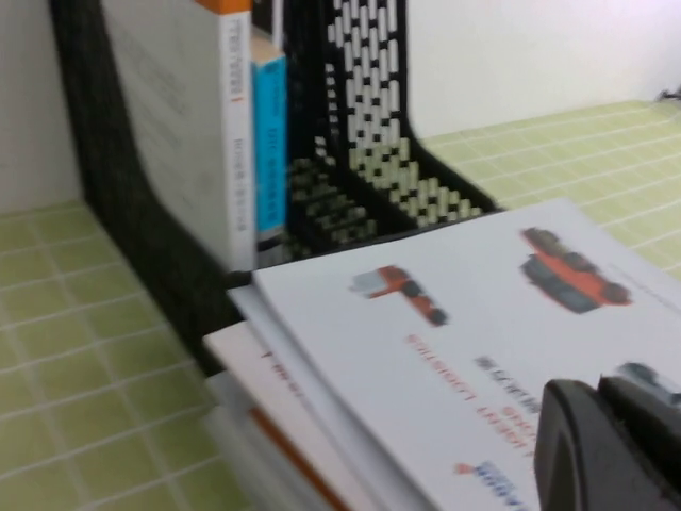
1. Quick one: point (551, 55) or point (299, 201), which is farther out from the camera?
point (551, 55)
2. So which is further, the book at (478, 319) or point (631, 463)?
book at (478, 319)
3. From this vantage point, how far off is point (554, 71), in centimetres?
90.8
4. How far away does point (557, 194) sit from the point where this was shot, in centimetres?
79.1
5. Find the distance between point (171, 329) and the camera. (in centimetres)
50.6
